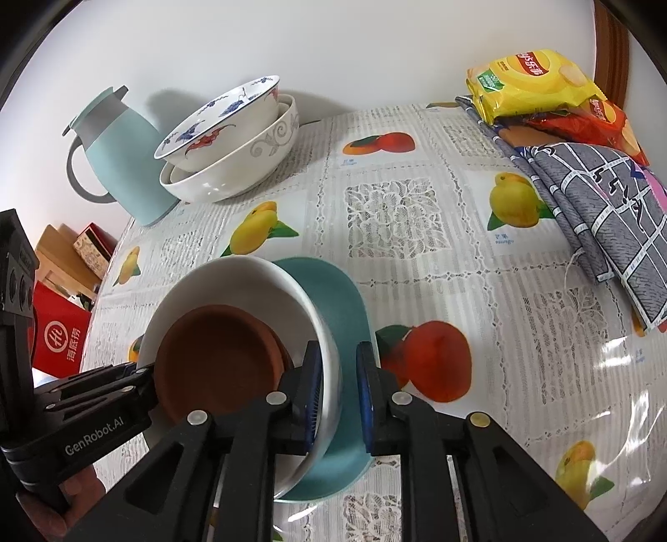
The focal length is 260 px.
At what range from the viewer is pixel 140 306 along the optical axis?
0.791 feet

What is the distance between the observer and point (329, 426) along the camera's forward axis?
0.263 ft

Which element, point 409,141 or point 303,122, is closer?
point 409,141

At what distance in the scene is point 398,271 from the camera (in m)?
0.18

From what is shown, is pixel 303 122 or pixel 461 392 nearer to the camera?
pixel 461 392

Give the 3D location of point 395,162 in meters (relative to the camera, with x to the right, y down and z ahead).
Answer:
(0.058, -0.125, 0.238)

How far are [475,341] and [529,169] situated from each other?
184 millimetres

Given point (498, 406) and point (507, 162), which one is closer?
point (498, 406)

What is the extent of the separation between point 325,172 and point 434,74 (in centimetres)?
25.4

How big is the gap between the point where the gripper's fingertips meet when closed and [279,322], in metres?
0.04

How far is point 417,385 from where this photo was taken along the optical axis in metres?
0.14

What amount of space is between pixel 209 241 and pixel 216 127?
0.403 ft

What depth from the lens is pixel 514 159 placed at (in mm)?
199

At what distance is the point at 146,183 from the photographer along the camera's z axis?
0.914 feet

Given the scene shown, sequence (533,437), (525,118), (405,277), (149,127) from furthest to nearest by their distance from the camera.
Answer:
(149,127)
(525,118)
(405,277)
(533,437)

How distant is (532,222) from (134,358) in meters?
0.41

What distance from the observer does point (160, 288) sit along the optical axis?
242mm

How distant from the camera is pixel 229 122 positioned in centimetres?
19.2

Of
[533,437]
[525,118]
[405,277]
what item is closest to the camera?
[533,437]

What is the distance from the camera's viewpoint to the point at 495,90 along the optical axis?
0.19 meters

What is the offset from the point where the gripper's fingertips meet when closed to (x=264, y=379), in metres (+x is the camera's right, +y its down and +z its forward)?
(-0.037, 0.010, -0.015)

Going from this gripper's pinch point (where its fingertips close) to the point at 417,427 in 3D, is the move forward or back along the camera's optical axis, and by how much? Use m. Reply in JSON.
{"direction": "back", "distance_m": 0.067}

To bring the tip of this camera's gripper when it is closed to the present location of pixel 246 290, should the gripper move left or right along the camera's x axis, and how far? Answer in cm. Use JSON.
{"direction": "left", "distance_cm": 5.1}

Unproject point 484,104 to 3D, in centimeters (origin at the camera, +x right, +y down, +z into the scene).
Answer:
(16.8, -20.8, 20.6)

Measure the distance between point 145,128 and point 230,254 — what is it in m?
0.28

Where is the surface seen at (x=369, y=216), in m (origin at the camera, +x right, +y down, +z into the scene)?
(0.026, -0.057, 0.208)

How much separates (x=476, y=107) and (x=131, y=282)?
1.664ft
